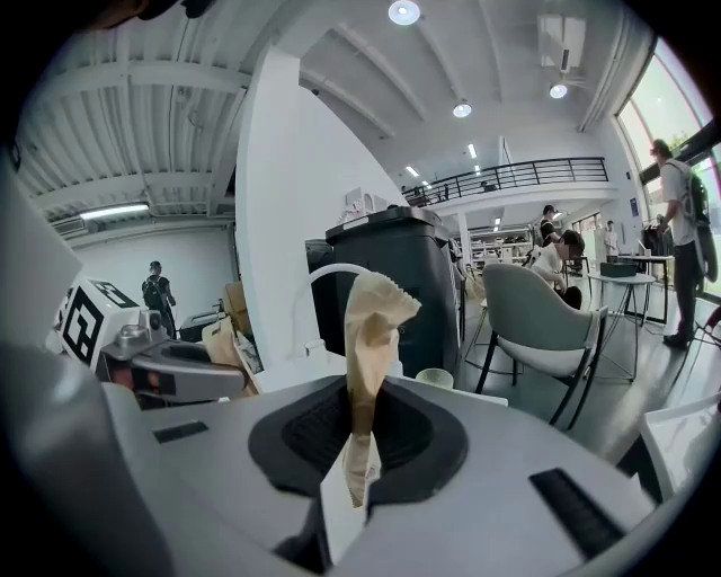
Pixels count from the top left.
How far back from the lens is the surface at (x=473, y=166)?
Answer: 418.1 cm
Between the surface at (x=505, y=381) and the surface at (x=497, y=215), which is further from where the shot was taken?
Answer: the surface at (x=497, y=215)
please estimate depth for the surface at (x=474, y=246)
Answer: 457.1 cm
